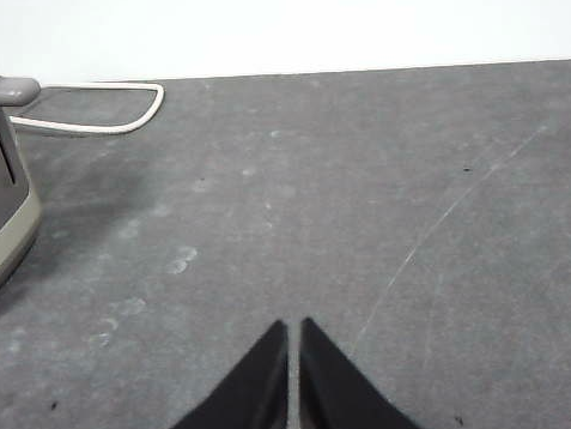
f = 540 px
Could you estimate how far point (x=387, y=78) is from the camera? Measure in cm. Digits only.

67.2

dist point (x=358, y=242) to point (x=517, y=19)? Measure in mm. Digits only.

442

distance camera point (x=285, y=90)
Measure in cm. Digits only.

65.6

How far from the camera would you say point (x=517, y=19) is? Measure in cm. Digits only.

65.4

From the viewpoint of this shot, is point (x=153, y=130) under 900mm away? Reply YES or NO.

YES

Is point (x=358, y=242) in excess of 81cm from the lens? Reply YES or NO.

NO

